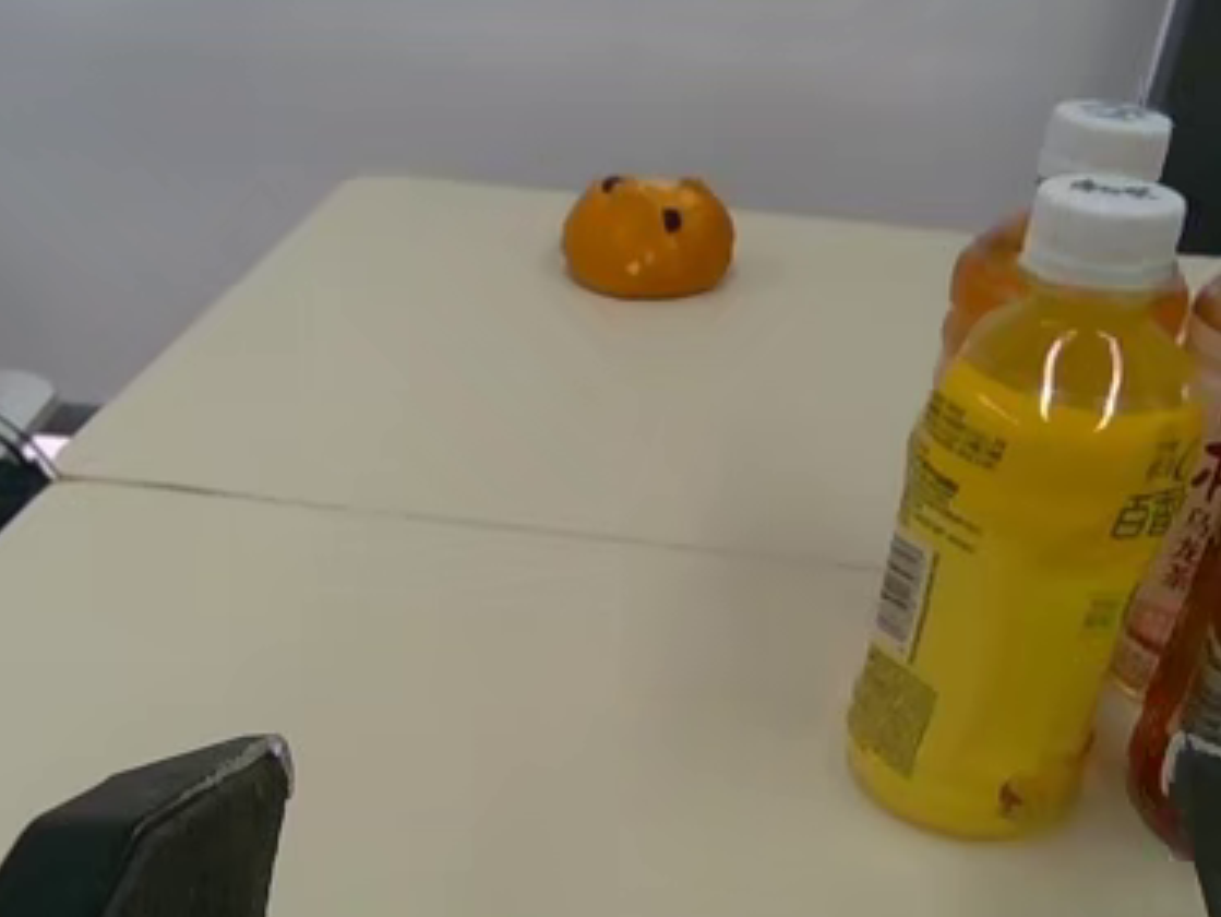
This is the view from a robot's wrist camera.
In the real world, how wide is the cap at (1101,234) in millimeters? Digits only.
30
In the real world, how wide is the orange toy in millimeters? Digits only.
55
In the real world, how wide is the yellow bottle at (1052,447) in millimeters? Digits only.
56
